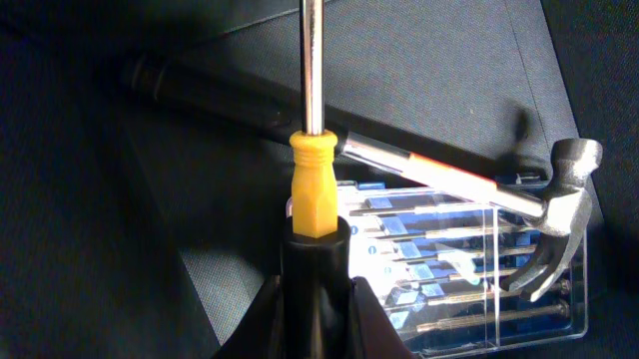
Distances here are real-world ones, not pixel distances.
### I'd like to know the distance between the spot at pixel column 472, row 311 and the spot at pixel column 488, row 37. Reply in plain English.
Estimated: 4.9 in.

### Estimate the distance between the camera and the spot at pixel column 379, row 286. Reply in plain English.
The depth is 5.5 in.

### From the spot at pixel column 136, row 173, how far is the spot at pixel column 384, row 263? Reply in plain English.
Approximately 4.2 in.

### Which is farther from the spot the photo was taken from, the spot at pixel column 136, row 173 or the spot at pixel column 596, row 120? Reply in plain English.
The spot at pixel column 596, row 120.

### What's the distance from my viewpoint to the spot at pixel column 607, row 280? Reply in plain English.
Its depth is about 6.2 in.

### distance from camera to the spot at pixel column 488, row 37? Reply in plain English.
That's 5.8 in.

